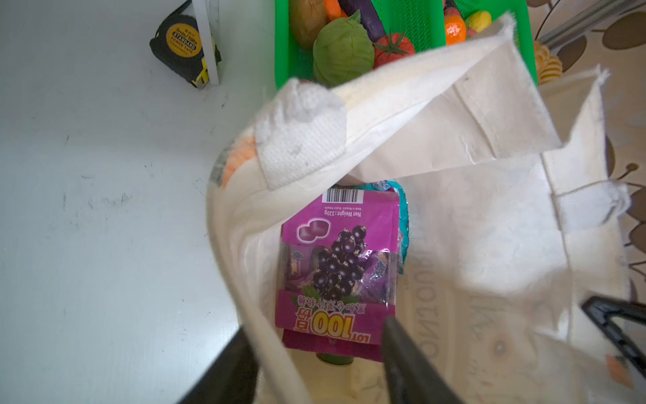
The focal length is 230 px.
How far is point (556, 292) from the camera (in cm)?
19.4
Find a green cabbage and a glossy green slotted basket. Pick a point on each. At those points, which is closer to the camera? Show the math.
Green cabbage: pixel (344, 49), depth ≈ 30.0 cm
Glossy green slotted basket: pixel (416, 17), depth ≈ 38.4 cm
Comparison: 30.0 < 38.4
Closer to the camera: green cabbage
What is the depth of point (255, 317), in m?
0.07
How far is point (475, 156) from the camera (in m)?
0.15
